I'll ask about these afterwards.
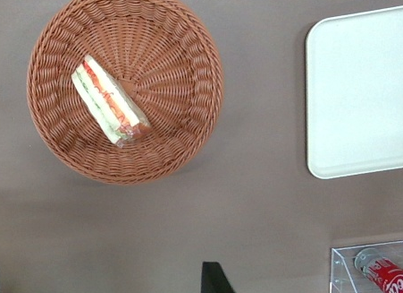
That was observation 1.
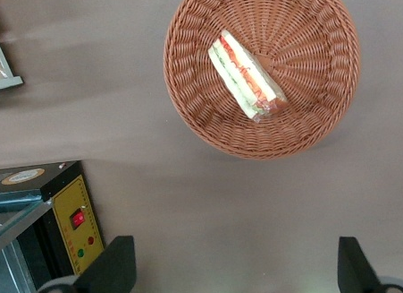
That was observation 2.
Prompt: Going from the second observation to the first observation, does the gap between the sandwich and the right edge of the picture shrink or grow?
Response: Grow.

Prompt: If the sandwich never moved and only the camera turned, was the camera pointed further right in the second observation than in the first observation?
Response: No.

